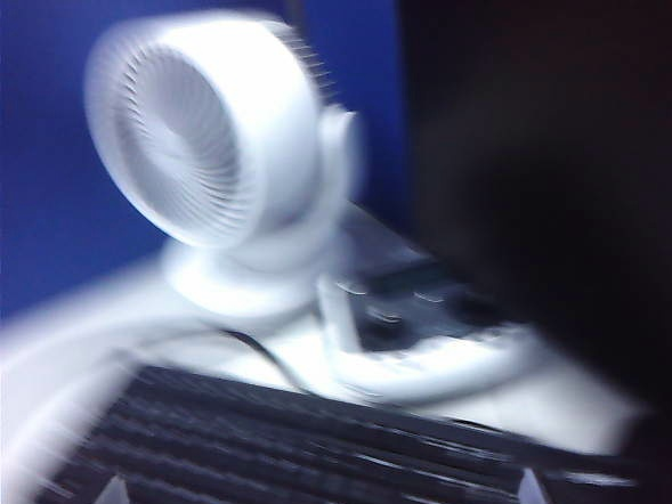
gap between jaw tips and the white fan at column 219, row 136? -> 0.372 meters
Estimate how much forward motion is left before the fingertips draw even with the keyboard at column 226, row 462. -> 0.196 meters
How far laterally do the gripper fingers have to travel to be aligned with the keyboard at column 226, row 462? -> left by 0.105 meters
